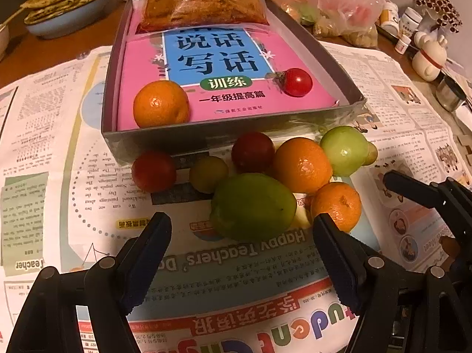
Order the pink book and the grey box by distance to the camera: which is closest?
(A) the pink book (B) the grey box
(B)
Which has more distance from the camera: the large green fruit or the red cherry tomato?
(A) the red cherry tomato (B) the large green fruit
(A)
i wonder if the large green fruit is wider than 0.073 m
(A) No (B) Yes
(A)
